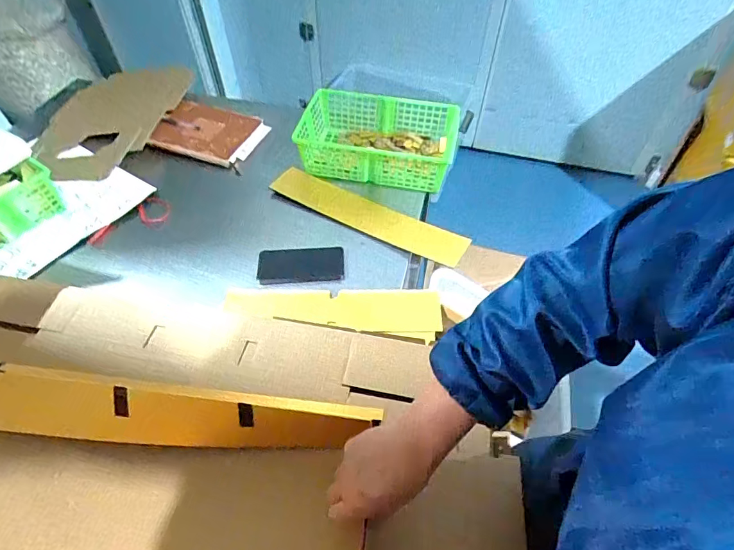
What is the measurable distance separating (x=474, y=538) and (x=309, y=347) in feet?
1.007

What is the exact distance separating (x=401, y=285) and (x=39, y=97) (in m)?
2.050

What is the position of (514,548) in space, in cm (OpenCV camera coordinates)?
(16.4, 30.3, 47.1)

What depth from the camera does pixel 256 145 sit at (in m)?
0.988

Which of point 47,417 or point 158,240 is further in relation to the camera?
point 158,240

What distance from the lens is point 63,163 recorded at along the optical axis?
96.5cm

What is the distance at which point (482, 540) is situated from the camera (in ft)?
1.559

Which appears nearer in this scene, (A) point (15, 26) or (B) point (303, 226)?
(B) point (303, 226)

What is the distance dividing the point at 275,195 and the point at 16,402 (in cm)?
56.3

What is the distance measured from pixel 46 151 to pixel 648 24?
175.9 centimetres

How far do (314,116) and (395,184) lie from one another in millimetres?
247

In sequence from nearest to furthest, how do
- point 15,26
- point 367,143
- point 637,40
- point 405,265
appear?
point 405,265, point 367,143, point 637,40, point 15,26

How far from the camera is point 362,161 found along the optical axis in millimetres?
884

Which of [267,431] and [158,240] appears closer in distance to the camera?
[267,431]

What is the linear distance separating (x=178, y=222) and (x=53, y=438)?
1.587 feet

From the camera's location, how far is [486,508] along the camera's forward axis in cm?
49.1

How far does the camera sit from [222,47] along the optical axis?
2.172m

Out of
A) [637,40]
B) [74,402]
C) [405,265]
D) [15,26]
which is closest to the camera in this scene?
[74,402]

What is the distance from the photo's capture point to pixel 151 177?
2.996ft

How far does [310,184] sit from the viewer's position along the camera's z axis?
883 millimetres

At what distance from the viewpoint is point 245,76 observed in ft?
7.651

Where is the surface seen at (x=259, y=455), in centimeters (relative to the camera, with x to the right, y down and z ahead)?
(-12.8, 21.5, 50.7)

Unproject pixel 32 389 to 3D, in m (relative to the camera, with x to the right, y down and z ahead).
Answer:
(-0.387, 0.132, 0.492)
